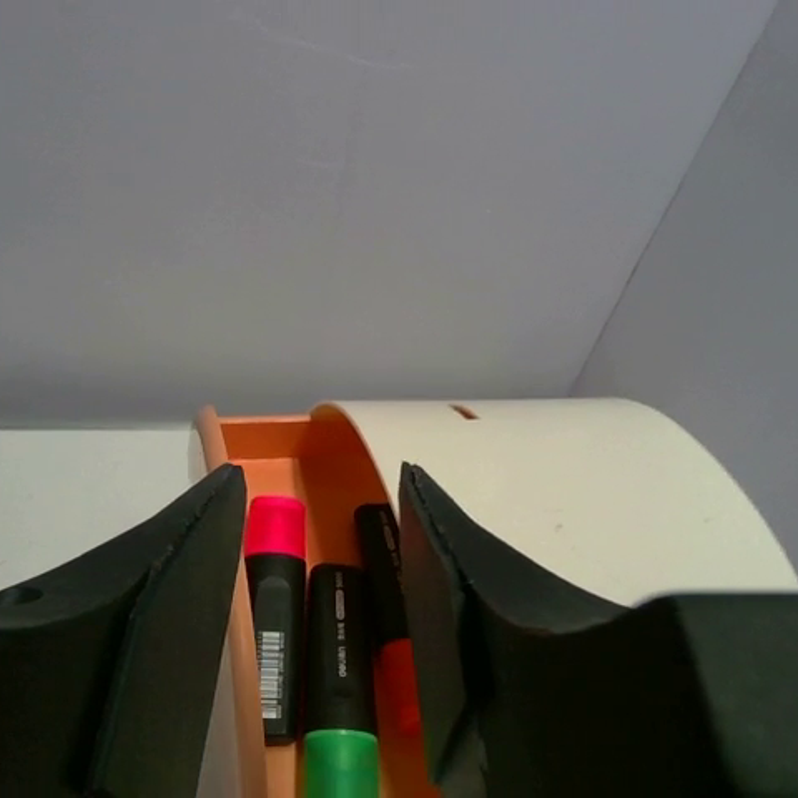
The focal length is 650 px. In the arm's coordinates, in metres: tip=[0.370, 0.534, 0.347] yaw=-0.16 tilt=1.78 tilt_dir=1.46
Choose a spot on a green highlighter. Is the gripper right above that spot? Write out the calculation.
Green highlighter: at (341, 760)
Spot straight below the gripper: (262, 714)
Gap right in the image ≈ 0.027 m
Gap up in the image ≈ -0.012 m
Image right, in the arm's axes = (cos(yaw), sin(yaw)) = (cos(-0.16), sin(-0.16)) = (0.987, -0.159)
Image up, in the arm's axes = (-sin(yaw), cos(yaw)) = (0.159, 0.987)
Move = gap right × image right + gap up × image up = 0.027 × (0.987, -0.159) + (-0.012) × (0.159, 0.987) = (0.025, -0.016) m
Target = tip + move = (0.370, 0.534) + (0.025, -0.016) = (0.395, 0.518) m
Length of the move = √(0.025² + (-0.016)²) = 0.030 m
Lined up (within 0.02 m)? 0.030 ≥ 0.02, so no
